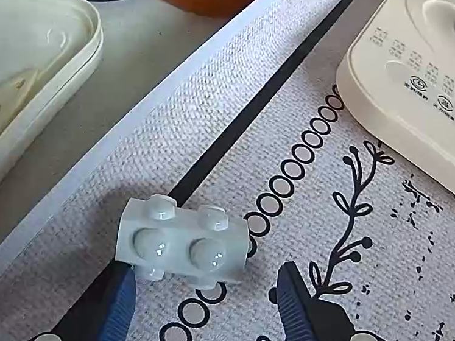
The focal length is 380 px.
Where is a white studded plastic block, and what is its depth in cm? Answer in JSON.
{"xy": [202, 245], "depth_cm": 11.1}
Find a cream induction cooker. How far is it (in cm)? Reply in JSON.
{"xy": [435, 80], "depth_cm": 17.1}
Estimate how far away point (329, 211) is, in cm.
15.4
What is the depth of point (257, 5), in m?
0.160
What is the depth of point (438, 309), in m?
0.134
